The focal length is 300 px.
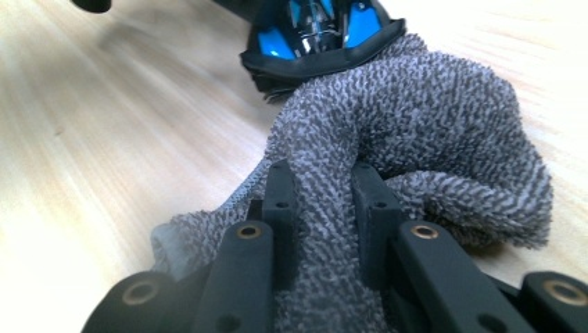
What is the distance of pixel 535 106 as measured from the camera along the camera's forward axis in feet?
0.43

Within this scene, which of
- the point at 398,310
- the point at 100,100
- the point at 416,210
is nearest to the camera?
the point at 398,310

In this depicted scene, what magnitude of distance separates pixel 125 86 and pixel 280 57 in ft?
0.36

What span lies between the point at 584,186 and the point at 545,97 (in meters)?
0.04

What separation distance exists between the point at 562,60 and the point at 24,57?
1.050 feet

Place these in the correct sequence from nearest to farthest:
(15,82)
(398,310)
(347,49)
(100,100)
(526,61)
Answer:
(398,310), (347,49), (526,61), (100,100), (15,82)

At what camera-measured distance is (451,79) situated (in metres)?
0.09

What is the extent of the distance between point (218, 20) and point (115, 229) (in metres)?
0.14

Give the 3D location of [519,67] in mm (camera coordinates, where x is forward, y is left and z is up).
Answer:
(142, -107, 47)

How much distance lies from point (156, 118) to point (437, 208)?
5.59 inches

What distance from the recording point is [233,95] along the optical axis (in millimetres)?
160

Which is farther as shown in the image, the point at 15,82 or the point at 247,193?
the point at 15,82

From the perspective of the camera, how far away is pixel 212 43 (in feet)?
0.60

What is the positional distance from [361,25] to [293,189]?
8.9 cm

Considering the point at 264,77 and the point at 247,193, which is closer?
the point at 247,193

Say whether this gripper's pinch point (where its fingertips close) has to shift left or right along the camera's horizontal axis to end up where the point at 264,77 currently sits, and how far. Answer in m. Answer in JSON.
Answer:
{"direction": "left", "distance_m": 0.021}

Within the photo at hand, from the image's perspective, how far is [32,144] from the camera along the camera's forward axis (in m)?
0.17

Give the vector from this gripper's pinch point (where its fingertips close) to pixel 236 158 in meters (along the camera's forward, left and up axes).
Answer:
(0.028, 0.035, 0.010)

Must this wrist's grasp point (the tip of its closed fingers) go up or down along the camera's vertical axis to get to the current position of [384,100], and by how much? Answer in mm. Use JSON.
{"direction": "up", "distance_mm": 26}

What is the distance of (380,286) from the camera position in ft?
0.23

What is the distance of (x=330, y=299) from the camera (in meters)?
0.07

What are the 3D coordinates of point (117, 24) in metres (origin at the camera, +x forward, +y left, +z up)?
(0.211, 0.124, 0.100)

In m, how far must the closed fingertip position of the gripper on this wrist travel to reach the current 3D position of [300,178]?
0.03

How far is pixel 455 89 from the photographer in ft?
0.28

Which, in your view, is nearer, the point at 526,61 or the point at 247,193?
the point at 247,193

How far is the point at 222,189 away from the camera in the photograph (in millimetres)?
133

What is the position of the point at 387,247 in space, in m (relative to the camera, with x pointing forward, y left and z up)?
(0.069, -0.021, -0.019)
